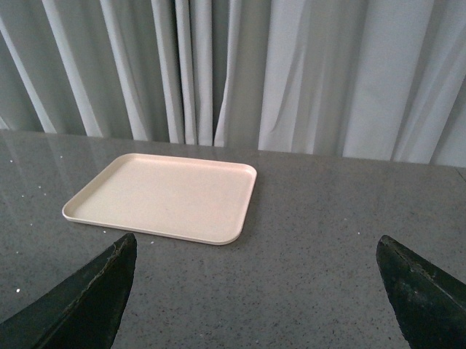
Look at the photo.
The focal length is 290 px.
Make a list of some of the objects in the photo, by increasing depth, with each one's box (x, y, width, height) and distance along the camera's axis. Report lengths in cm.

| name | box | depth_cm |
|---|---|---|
| beige rectangular tray | [62, 153, 195, 92] | 51.5 |
| light gray curtain | [0, 0, 466, 167] | 53.6 |

